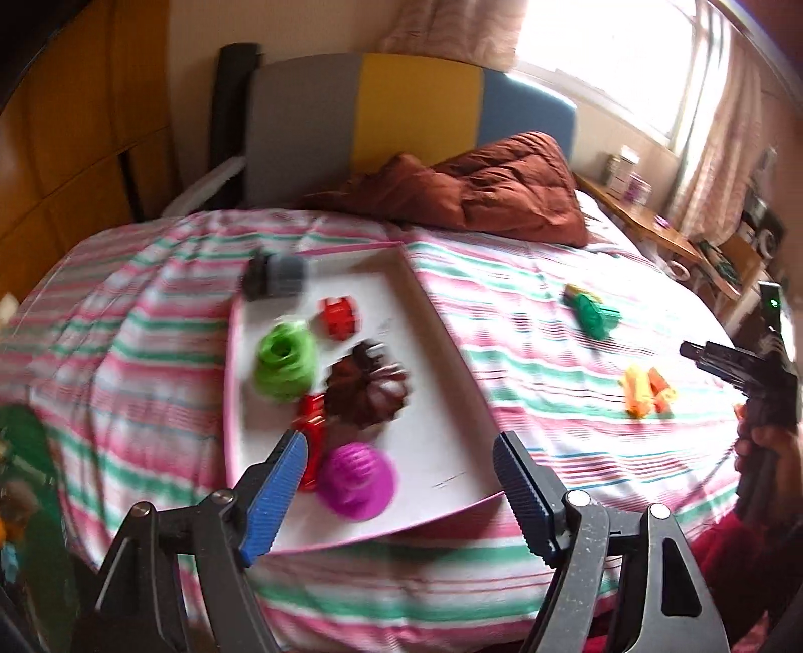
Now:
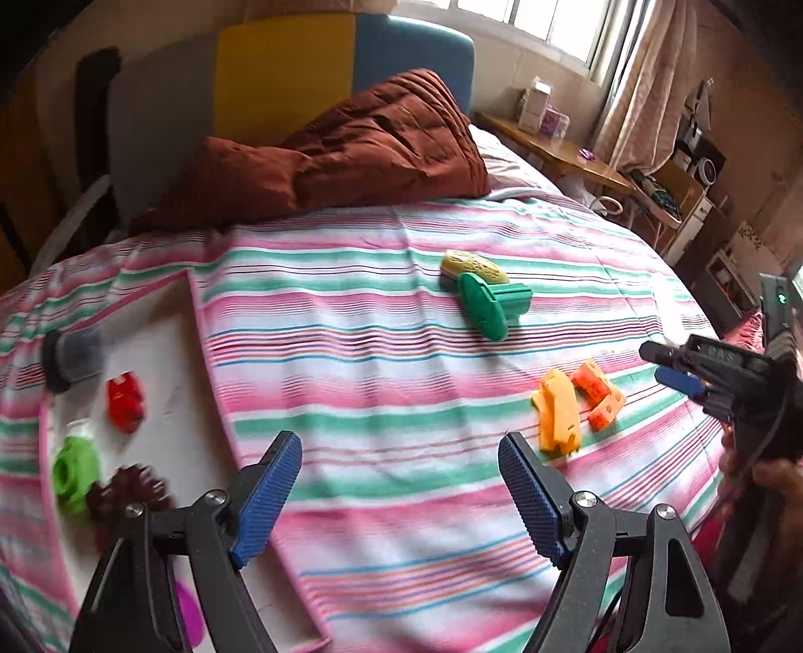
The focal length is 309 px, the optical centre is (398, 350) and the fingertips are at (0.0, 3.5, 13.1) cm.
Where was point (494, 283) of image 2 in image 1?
[598, 303]
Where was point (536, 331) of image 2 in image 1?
[622, 342]
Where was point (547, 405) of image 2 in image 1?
[629, 385]
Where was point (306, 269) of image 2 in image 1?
[476, 269]
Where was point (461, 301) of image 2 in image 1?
[576, 313]
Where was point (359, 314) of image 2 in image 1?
[516, 305]
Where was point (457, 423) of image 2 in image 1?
[578, 380]
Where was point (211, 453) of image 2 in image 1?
[428, 363]
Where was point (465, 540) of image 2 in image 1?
[586, 447]
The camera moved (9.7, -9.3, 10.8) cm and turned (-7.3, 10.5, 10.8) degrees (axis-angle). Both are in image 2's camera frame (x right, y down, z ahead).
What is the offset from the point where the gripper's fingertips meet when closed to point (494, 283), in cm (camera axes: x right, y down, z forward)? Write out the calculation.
Match in image 1: (598, 303)
Lens distortion: too large to triangulate
Depth ≈ 29.5 cm
Right of the camera ≈ 9.6 cm
Down from the camera ≈ -6.8 cm
From the fingertips = (right, down, depth) - fingertips = (9.6, -6.8, 29.5) - (0.0, 3.5, 13.1) = (9.6, -10.3, 16.4) cm
Between the fingers? no
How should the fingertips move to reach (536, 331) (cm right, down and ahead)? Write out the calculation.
Match in image 1: (622, 342)
Lens distortion: too large to triangulate
Depth ≈ 29.5 cm
Right of the camera ≈ 14.1 cm
Down from the camera ≈ -2.0 cm
From the fingertips = (right, down, depth) - fingertips = (14.1, -2.0, 29.5) - (0.0, 3.5, 13.1) = (14.1, -5.5, 16.4) cm
Between the fingers? no
